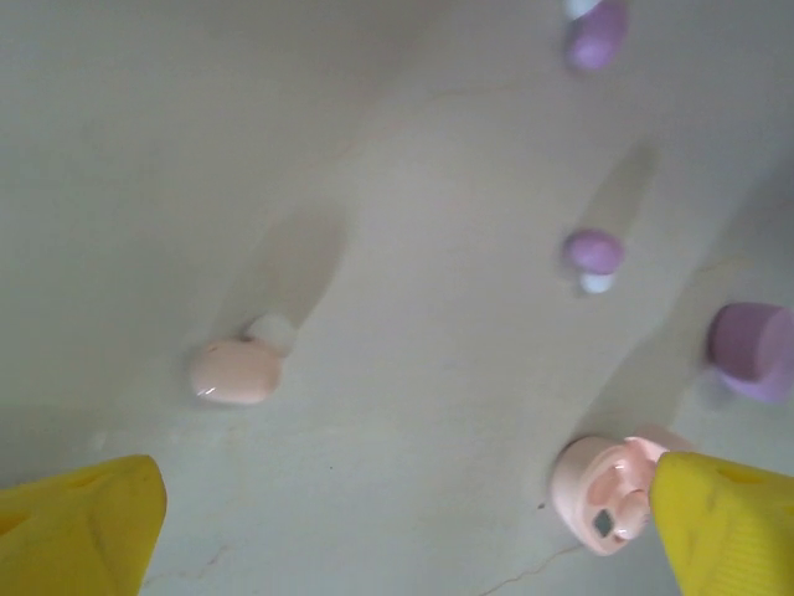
To spot the small pink oval charging case at (602, 477) near the end of an edge-to-edge sweep of the photo, should the sweep begin at the left or right edge?
A. right B. left
-> B. left
Assuming x increases rightward, does the tiny pale pink plastic earbud at (236, 371) have a larger x-coordinate than the image's centre pixel?
A. yes B. no
-> B. no
